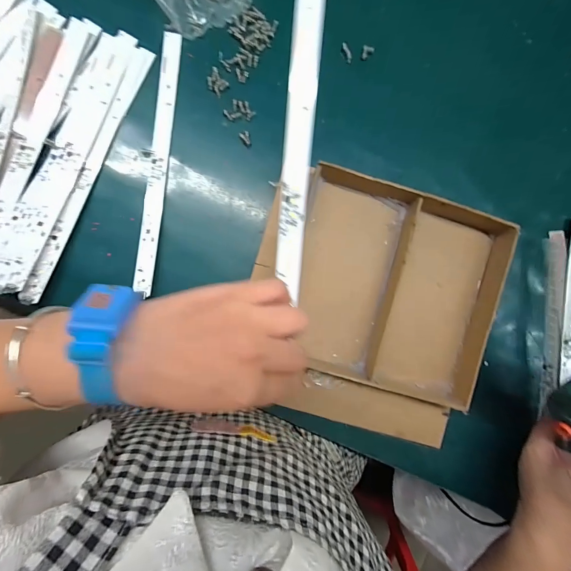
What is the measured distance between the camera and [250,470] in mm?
216

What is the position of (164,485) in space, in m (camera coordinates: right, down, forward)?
(-0.073, 0.121, 0.193)

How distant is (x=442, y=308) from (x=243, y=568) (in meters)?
0.31

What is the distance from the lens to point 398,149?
0.37 m

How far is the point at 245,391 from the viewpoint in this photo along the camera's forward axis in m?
0.18

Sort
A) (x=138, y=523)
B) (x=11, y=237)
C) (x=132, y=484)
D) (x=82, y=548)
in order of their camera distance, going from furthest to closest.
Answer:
1. (x=11, y=237)
2. (x=132, y=484)
3. (x=138, y=523)
4. (x=82, y=548)

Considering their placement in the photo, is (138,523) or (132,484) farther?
(132,484)

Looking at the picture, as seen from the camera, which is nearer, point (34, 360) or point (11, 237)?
point (34, 360)

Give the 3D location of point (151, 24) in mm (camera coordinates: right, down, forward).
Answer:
(-146, -284, 347)

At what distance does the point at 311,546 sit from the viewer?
0.604ft

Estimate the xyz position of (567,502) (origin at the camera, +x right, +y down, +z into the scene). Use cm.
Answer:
(25.2, 19.4, 28.6)

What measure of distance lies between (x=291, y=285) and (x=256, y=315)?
0.200 feet

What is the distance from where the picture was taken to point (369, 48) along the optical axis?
359mm

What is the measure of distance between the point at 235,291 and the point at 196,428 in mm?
127

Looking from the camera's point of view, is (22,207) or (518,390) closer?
(22,207)

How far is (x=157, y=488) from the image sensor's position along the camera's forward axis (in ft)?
0.62

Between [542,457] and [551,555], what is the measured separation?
0.08 m

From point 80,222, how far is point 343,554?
14.45 inches

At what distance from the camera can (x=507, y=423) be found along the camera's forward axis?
0.37 meters

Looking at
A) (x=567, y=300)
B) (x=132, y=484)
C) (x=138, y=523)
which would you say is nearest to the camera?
(x=138, y=523)

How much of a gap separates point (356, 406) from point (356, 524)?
4.63 inches

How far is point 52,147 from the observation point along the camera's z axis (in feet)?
1.08

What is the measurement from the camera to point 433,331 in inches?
14.35
